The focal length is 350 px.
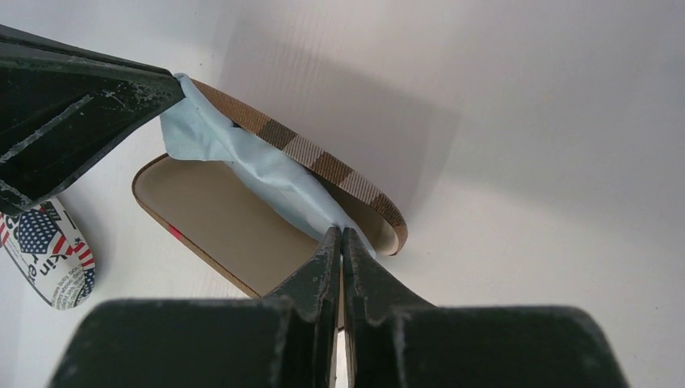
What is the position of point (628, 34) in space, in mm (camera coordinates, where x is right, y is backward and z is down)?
(128, -156, -73)

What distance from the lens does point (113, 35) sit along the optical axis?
27.2cm

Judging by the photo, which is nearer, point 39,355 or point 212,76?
point 212,76

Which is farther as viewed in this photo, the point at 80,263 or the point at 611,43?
the point at 80,263

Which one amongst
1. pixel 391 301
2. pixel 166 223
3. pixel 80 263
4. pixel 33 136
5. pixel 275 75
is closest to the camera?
pixel 391 301

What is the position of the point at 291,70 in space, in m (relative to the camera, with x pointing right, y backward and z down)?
(-0.034, -0.218, -0.078)

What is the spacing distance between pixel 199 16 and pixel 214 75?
0.043 m

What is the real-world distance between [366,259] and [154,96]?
131mm

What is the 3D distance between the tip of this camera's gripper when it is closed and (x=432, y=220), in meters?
0.067

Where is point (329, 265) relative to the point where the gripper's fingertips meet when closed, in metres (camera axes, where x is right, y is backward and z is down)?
(-0.003, 0.050, 0.003)

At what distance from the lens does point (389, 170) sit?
0.200 meters

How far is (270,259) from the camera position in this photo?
0.188 metres

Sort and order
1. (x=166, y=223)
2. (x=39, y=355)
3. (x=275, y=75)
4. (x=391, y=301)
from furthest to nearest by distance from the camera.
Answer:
(x=39, y=355) → (x=275, y=75) → (x=166, y=223) → (x=391, y=301)

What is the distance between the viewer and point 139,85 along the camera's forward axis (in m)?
0.156

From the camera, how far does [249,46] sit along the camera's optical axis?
0.228m

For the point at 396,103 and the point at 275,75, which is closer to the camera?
the point at 396,103

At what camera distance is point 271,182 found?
16.2 centimetres

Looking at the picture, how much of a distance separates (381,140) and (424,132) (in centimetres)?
2.5

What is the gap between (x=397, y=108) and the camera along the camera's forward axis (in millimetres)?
196

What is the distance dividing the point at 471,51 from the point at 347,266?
140 mm

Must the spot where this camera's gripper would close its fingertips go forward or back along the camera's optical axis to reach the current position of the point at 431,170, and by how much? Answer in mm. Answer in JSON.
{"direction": "forward", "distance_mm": 42}

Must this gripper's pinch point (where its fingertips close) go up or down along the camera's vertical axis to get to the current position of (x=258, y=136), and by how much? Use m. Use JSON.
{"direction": "up", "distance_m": 0.045}

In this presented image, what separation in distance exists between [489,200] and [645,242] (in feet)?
0.231

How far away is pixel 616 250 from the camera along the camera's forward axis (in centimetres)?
16.4

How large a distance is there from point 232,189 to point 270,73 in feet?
0.257

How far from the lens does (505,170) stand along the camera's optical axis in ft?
0.586

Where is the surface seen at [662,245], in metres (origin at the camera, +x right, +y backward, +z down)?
(0.145, -0.157, 0.023)
